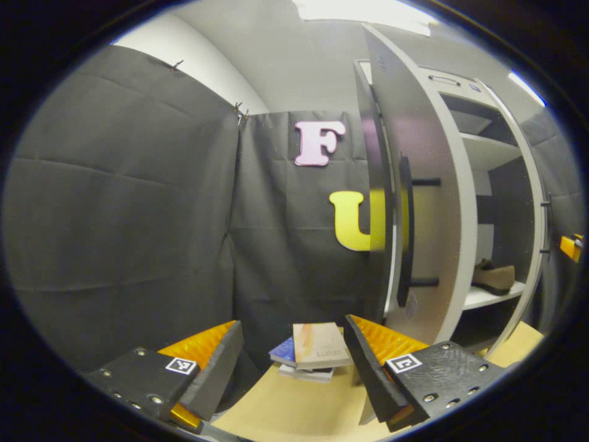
Q: Which is further into the scene, the spot at pixel (275, 174) or the spot at pixel (200, 317)?
A: spot at pixel (275, 174)
Q: does the spot at pixel (162, 171) sit closer to the lens than the spot at pixel (216, 189) does
Return a boolean.
A: true
Q: Of the spot at pixel (196, 209) and the spot at pixel (277, 139), which sits deeper in the scene?
A: spot at pixel (277, 139)
Q: I want to know how far the spot at pixel (215, 316) is from the camera. Use centimetres.
A: 76.1
Q: Compute the norm of the vector from the spot at pixel (275, 174) to the spot at pixel (200, 317). Use centimetres.
A: 85.9
Q: So how far is the spot at pixel (215, 316) from the spot at pixel (277, 139), in centimetres?
A: 108.9
